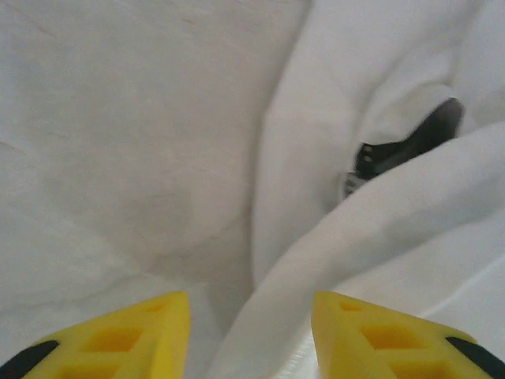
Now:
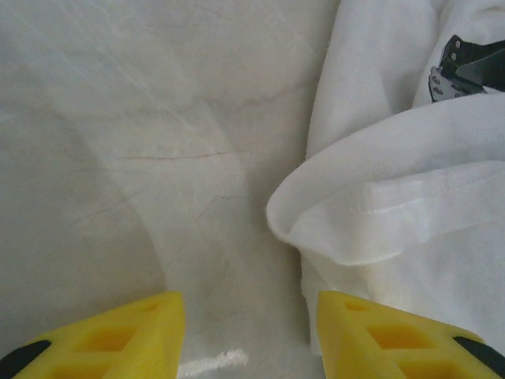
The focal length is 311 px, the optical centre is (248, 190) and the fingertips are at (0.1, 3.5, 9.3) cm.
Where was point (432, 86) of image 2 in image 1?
[346, 190]
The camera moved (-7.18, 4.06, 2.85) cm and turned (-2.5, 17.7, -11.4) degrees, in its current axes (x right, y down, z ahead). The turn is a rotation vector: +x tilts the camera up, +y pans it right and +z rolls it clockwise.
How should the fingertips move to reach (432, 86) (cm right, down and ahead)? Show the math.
Match in image 1: (346, 190)
Lens distortion: small
Without the rotation = (346, 190) rotated by (2.5, -17.7, 11.4) degrees = (247, 186)
Shift in x = 247 - 432 = -185 px
Pixels from centre = 247 - 248 = -1 px
Depth = (focal length * move right - pixels from centre * move ahead) / shift = (311 * (-7.18) - (-1) * 2.85) / (-185) = (-2232.98 - (-2.85)) / (-185) = -2230.13 / (-185) = 12.1 cm
Right of the camera ~ 7.3 cm
Down from the camera ~ -4.1 cm
From the fingertips = (right, down, depth) - fingertips = (7.3, -4.1, 12.1) - (0.1, 3.5, 9.3) = (7.2, -7.6, 2.8) cm
Would closing now pinch that exact spot? no
